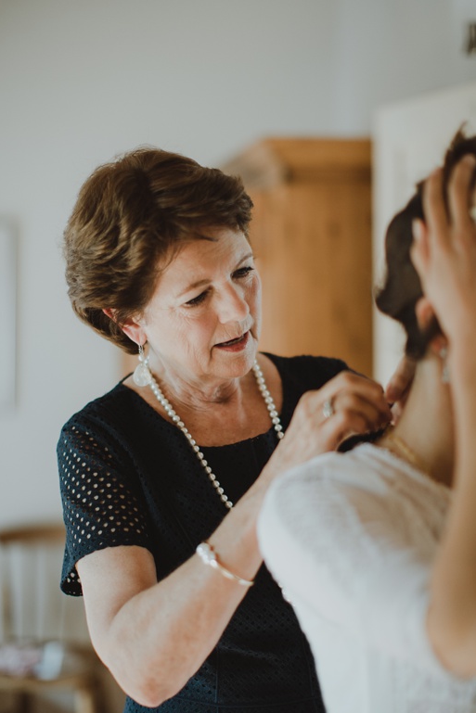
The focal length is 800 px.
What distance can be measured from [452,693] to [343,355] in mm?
2374

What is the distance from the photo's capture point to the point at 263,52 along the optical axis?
400 centimetres

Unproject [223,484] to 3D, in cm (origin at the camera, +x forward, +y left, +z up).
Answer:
(121, 2, -19)

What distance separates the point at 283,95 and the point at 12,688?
297 centimetres

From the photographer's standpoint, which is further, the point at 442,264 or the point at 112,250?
the point at 112,250

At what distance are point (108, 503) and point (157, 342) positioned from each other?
274 mm

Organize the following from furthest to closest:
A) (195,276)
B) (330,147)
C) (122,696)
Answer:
(122,696) > (330,147) > (195,276)

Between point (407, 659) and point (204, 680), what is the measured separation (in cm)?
53

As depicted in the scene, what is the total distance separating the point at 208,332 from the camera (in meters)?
1.17

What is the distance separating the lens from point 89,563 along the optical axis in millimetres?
1042

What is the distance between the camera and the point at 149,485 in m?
1.15

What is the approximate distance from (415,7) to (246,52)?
0.84 meters

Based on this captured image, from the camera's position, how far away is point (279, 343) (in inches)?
115

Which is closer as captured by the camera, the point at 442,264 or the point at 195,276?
the point at 442,264

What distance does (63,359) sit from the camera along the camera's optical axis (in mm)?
3825

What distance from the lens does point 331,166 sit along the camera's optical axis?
3.00 m

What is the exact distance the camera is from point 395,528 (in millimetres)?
707

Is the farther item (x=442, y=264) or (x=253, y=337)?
(x=253, y=337)

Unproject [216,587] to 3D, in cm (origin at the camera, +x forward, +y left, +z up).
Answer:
(90, 2, -26)

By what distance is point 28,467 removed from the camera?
3789 mm

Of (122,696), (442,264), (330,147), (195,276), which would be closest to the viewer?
(442,264)

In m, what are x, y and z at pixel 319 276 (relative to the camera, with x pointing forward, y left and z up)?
(2.98, -0.30, 0.29)

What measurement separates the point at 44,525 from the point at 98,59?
7.32 ft
